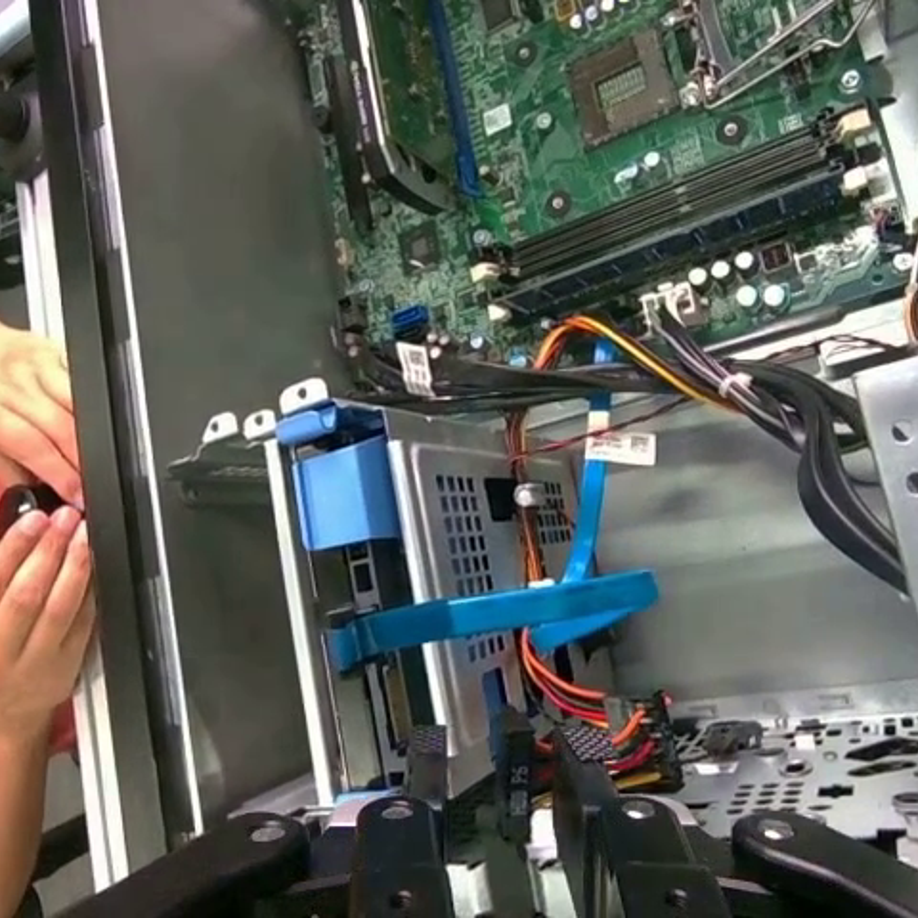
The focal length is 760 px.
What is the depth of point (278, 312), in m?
0.341
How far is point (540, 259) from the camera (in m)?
0.333
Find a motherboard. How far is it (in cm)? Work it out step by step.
Location: (546, 161)
Edge pixels: (331, 182), (892, 182)
Span in the image = 892 − 331 = 561 px
Physical span ≈ 26.3 cm
Depth = focal length × physical span / span in the image = 760 × 26.3 / 561 = 35.6 cm
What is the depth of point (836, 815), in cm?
19.5
